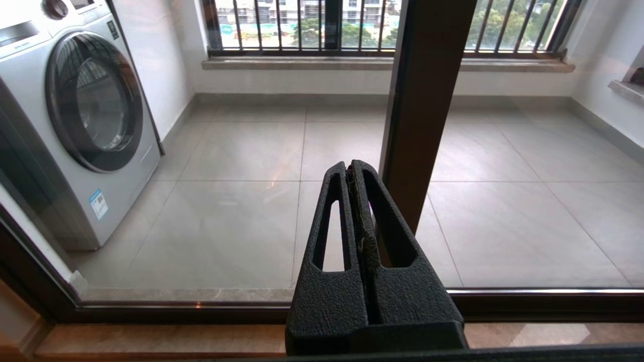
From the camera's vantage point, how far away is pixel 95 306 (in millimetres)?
1023

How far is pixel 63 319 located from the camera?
40.14 inches

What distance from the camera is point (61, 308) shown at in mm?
1002

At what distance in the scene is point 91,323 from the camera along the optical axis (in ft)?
3.39

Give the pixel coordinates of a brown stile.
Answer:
(422, 100)

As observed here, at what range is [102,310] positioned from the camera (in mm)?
1021

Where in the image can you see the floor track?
(151, 307)

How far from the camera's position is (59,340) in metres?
0.99
